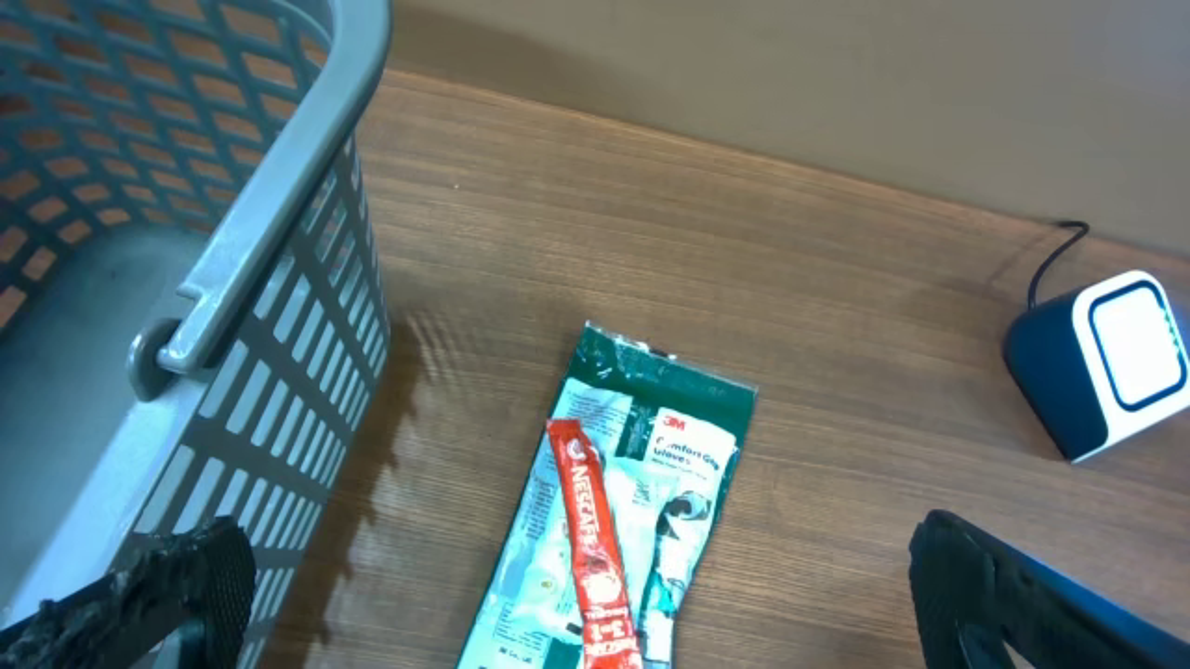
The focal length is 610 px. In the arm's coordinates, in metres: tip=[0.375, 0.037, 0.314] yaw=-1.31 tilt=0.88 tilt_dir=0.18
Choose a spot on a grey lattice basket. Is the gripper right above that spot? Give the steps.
Grey lattice basket: at (196, 314)
Going straight down, the gripper lands at: (546, 588)
Error right in the image ≈ -0.097 m
Error up in the image ≈ 0.057 m
Image right, in the arm's axes = (cos(yaw), sin(yaw)) = (cos(-1.31), sin(-1.31)) = (0.258, -0.966)
Image up, in the arm's axes = (-sin(yaw), cos(yaw)) = (0.966, 0.258)
Move = error right · image right + error up · image up = -0.097 · (0.258, -0.966) + 0.057 · (0.966, 0.258) = (0.030, 0.108) m
New position = tip + move = (0.375, 0.037) + (0.030, 0.108) = (0.405, 0.145) m
Length of the move = √(0.030² + 0.108²) = 0.112 m
Lined up (within 0.02 m)? 0.112 ≥ 0.02, so no
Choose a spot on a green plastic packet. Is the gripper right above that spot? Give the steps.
Green plastic packet: at (662, 411)
Going straight down, the gripper lands at: (546, 588)
Error right in the image ≈ 0.078 m
Error up in the image ≈ 0.119 m
Image right, in the arm's axes = (cos(yaw), sin(yaw)) = (cos(-1.31), sin(-1.31)) = (0.258, -0.966)
Image up, in the arm's axes = (-sin(yaw), cos(yaw)) = (0.966, 0.258)
Move = error right · image right + error up · image up = 0.078 · (0.258, -0.966) + 0.119 · (0.966, 0.258) = (0.135, -0.045) m
New position = tip + move = (0.375, 0.037) + (0.135, -0.045) = (0.510, -0.008) m
Length of the move = √(0.135² + (-0.045)²) = 0.142 m
Lined up (within 0.02 m)? 0.142 ≥ 0.02, so no
